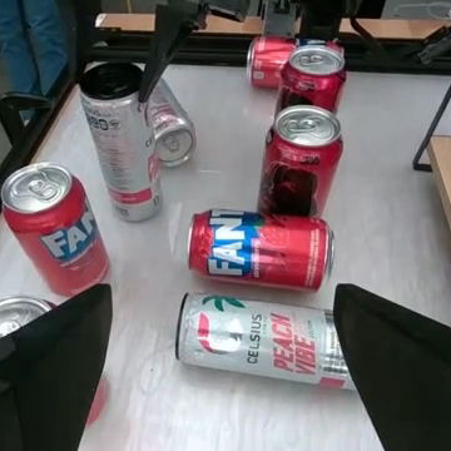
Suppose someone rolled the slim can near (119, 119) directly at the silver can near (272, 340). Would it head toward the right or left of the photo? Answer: right
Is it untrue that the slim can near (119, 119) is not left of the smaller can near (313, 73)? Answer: yes
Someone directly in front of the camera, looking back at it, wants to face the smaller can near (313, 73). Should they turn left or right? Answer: left
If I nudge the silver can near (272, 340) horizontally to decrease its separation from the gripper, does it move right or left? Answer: left
